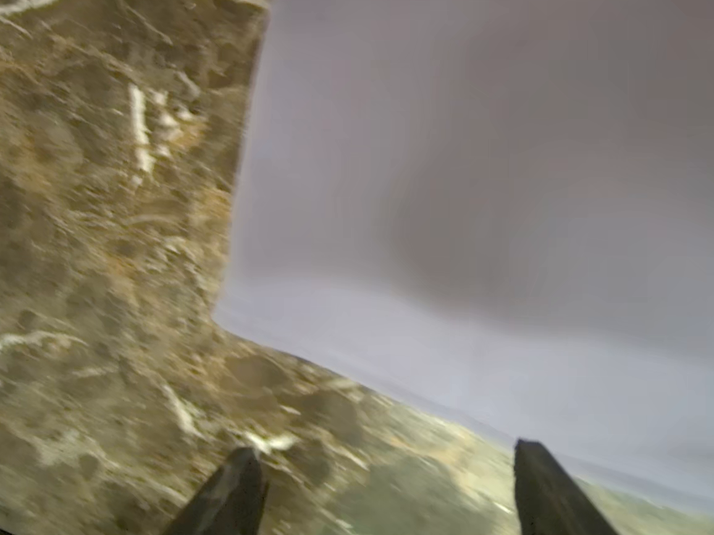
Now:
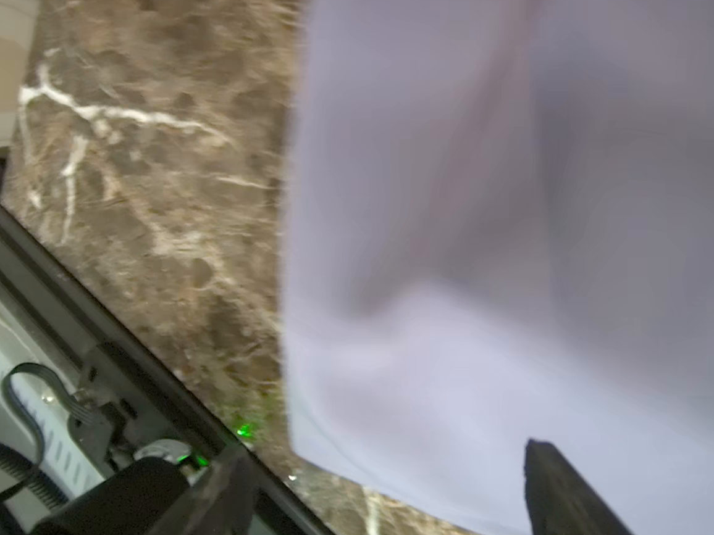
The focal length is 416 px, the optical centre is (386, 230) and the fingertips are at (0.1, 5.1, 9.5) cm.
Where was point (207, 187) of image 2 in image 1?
[70, 387]
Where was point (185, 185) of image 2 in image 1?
[50, 391]
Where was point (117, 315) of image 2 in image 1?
out of view
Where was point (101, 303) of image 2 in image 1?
[9, 533]
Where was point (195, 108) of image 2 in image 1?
[38, 320]
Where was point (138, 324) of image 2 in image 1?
out of view
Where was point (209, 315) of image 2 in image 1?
[109, 504]
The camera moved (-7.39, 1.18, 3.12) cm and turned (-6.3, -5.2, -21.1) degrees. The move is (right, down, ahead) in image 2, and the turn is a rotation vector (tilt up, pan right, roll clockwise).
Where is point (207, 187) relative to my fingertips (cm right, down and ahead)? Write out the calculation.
Match in image 1: (70, 387)
Lens distortion: small
Without the rotation = (70, 387) rotated by (6.3, 5.2, 21.1) degrees = (107, 224)
Parallax in x = 107 - 207 = -100 px
Pixels from centre = 107 - 386 = -279 px
Depth = (focal length · move right - pixels from centre · move ahead) / parallax = (416 · (-7.39) - (-279) · 3.12) / (-100) = (-3074.24 - (-870.48)) / (-100) = -2203.76 / (-100) = 22.0 cm
Right of the camera ≈ -9.5 cm
Down from the camera ≈ -2.1 cm
Offset = (right, down, depth) - fingertips = (-9.5, -2.1, 22.0) - (0.1, 5.1, 9.5) = (-9.6, -7.2, 12.5) cm
Between the fingers? no
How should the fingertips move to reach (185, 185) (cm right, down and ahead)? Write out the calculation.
Match in image 1: (50, 391)
Lens distortion: small
Without the rotation = (50, 391) rotated by (6.3, 5.2, 21.1) degrees = (90, 220)
Parallax in x = 90 - 185 = -95 px
Pixels from centre = 90 - 386 = -296 px
Depth = (focal length · move right - pixels from centre · move ahead) / parallax = (416 · (-7.39) - (-296) · 3.12) / (-95) = (-3074.24 - (-923.52)) / (-95) = -2150.72 / (-95) = 22.6 cm
Right of the camera = (x - centre x) · depth / focal length = (185 - 386) · 22.6 / 416 = -10.9 cm
Down from the camera = (y - centre y) · depth / focal length = (185 - 230) · 22.6 / 416 = -2.4 cm
Offset = (right, down, depth) - fingertips = (-10.9, -2.4, 22.6) - (0.1, 5.1, 9.5) = (-11.0, -7.5, 13.1) cm
Between the fingers? no
